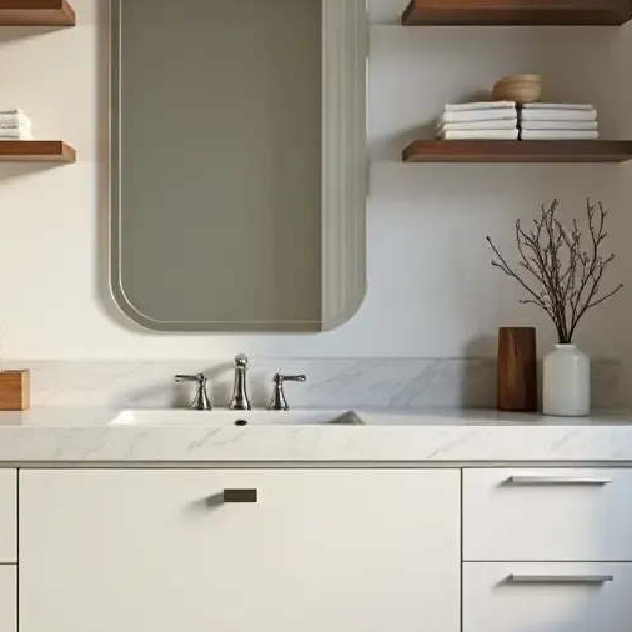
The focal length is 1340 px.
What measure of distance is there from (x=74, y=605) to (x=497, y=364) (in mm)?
1115

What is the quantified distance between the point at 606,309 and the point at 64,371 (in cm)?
128

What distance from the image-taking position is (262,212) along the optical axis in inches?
124

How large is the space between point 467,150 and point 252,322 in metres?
0.64

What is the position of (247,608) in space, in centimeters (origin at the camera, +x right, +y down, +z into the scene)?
(-14, 59, 268)

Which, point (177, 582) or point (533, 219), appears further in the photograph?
point (533, 219)

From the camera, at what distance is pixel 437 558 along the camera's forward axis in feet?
8.87

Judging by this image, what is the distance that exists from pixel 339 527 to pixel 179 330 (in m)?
0.70

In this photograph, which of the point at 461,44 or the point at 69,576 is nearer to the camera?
the point at 69,576

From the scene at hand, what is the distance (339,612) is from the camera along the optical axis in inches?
106

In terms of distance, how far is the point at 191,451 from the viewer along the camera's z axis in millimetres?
2674

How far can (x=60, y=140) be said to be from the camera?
3.13 m

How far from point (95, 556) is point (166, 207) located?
88cm

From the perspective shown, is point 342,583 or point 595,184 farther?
point 595,184

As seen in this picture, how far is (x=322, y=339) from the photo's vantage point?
316cm

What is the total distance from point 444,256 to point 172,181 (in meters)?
0.66

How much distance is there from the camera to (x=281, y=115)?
3.16 m

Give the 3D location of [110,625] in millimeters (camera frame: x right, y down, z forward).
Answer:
(-413, 621, 2673)

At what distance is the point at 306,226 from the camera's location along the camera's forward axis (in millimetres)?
3160

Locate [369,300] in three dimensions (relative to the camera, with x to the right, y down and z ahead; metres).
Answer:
(0.12, -0.04, 3.17)

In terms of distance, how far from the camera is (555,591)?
2727 mm
